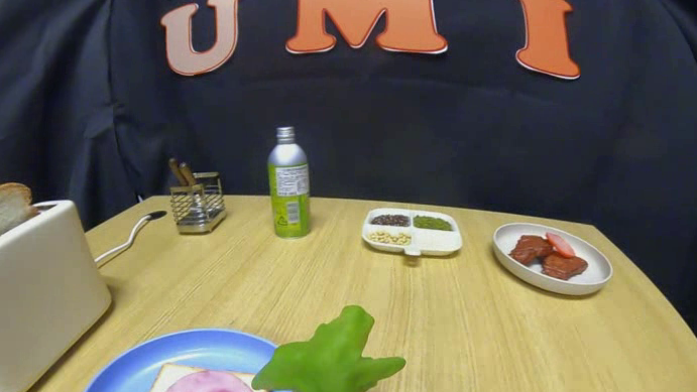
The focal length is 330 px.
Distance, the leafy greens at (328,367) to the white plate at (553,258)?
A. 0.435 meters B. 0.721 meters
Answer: A. 0.435 meters
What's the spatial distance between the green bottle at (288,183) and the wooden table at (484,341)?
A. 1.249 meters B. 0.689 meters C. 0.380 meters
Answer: C. 0.380 meters
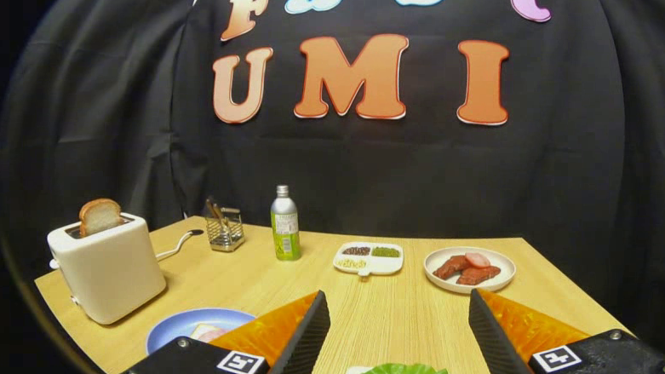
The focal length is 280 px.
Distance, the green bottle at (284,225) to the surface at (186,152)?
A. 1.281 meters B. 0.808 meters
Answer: B. 0.808 meters
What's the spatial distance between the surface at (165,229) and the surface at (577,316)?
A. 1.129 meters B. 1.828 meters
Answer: A. 1.129 meters
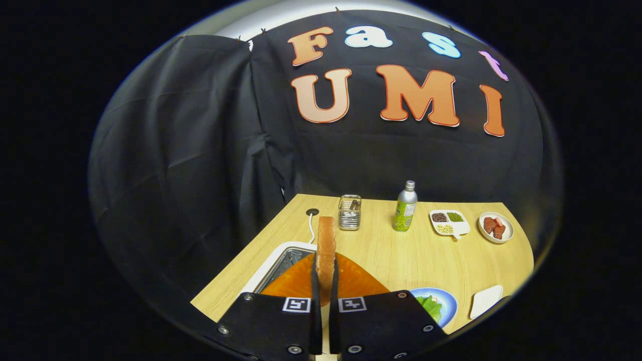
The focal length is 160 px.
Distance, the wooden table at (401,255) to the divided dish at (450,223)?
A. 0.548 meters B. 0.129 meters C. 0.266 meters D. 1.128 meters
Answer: C. 0.266 meters
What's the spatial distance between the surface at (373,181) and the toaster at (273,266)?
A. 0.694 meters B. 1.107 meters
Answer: A. 0.694 meters
